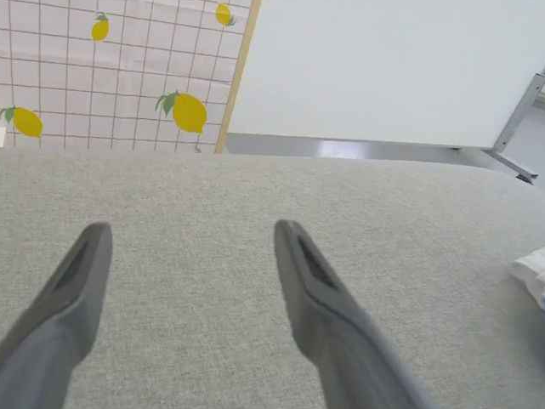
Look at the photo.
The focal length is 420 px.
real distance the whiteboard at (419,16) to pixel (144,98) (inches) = 31.9
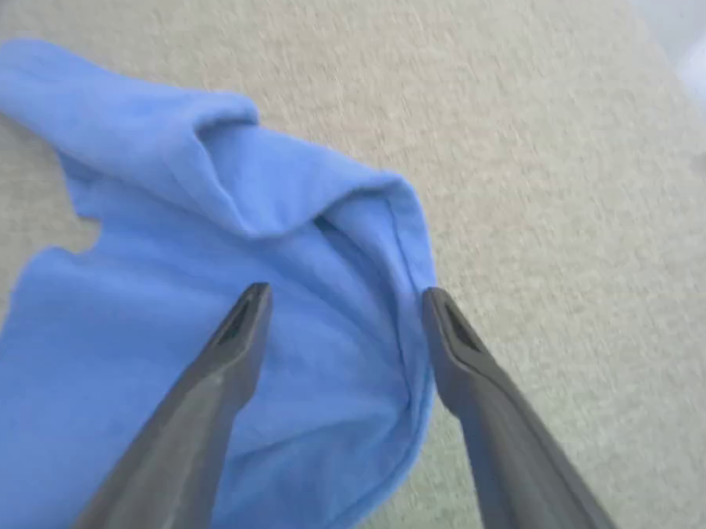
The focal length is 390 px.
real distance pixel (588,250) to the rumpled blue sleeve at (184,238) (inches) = 5.4
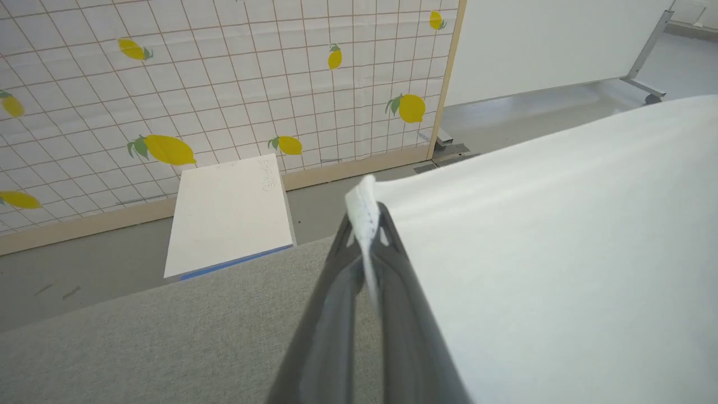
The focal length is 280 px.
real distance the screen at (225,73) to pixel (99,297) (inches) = 21.7
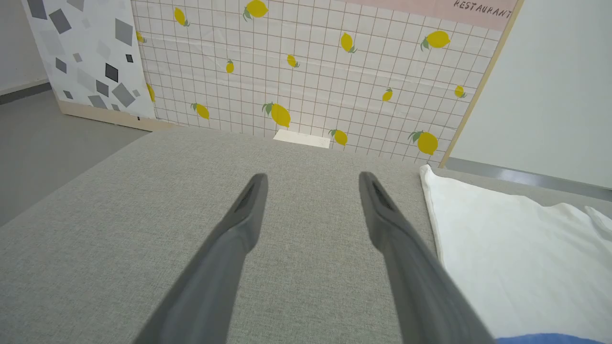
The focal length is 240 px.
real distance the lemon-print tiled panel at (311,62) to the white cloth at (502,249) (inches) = 29.3
